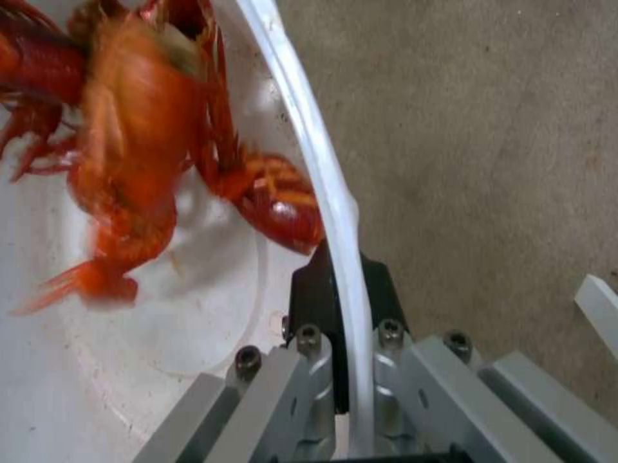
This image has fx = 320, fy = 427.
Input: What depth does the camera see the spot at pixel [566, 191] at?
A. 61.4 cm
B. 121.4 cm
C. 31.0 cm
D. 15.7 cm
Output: A.
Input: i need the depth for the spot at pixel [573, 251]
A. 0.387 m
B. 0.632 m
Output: B.
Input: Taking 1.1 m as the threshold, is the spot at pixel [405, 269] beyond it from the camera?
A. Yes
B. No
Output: B.
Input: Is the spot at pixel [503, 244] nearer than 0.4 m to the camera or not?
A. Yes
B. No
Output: B.
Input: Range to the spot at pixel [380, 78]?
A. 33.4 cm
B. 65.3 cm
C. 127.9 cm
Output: B.
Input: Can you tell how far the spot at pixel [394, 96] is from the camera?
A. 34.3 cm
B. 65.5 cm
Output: B.
